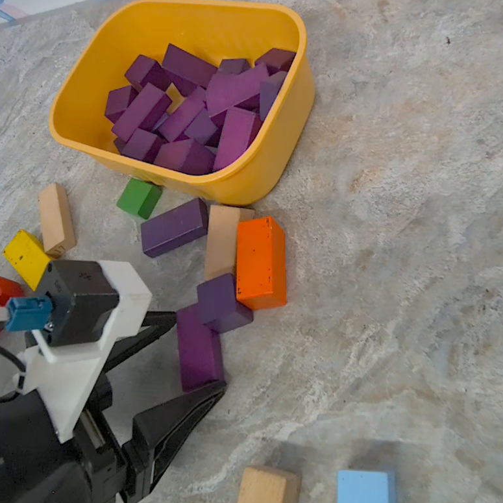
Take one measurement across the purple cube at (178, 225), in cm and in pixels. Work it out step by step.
Actual size: about 7.1 cm
Edge pixels: (141, 242), (208, 213)
Size in the image = sqrt((208 - 141)^2 + (242 - 213)^2) = 73 px
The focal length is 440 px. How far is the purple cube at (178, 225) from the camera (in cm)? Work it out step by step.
Distance from the camera = focal length * actual size / size in the image = 440 * 7.1 / 73 = 42.8 cm
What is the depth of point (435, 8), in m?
0.428
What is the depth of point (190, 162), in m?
0.394
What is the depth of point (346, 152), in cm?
39.4
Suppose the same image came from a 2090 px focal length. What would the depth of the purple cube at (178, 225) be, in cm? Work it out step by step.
Distance from the camera = focal length * actual size / size in the image = 2090 * 7.1 / 73 = 203.3 cm
